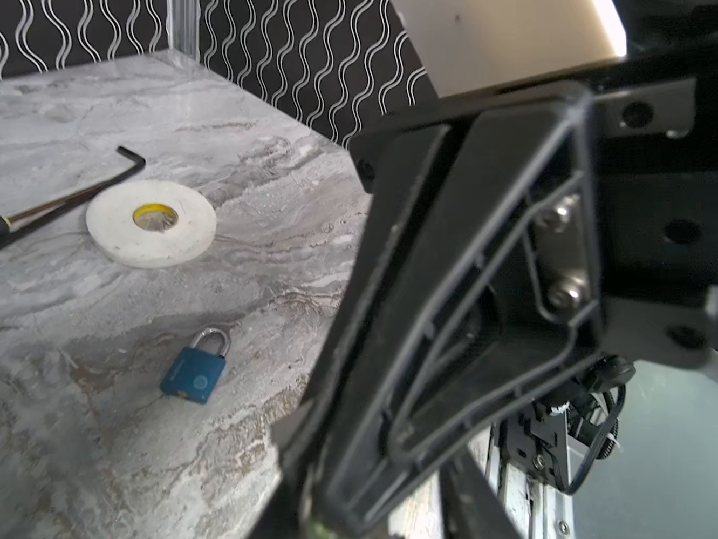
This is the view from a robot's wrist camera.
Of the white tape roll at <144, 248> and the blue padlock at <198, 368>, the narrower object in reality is the blue padlock.
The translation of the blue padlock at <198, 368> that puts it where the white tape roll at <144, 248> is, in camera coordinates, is 86 mm to the left, 91 mm up and 62 mm forward.
